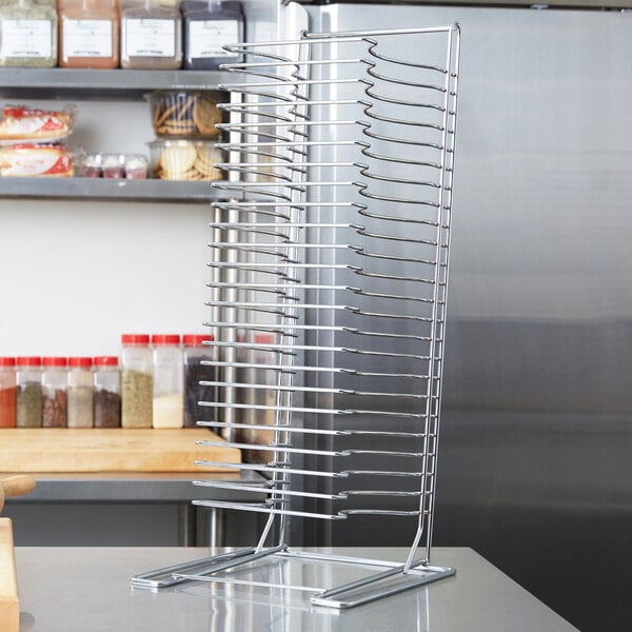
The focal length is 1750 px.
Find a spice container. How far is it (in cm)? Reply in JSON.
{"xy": [136, 381], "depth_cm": 307.0}
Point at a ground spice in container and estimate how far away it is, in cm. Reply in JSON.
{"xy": [196, 377], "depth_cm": 307.2}
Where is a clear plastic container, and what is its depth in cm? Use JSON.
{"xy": [168, 381], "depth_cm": 307.8}
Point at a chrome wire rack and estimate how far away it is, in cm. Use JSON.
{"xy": [334, 294], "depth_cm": 252.9}
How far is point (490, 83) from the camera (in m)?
2.572
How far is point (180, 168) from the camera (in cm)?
300.6
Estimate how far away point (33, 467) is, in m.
2.720
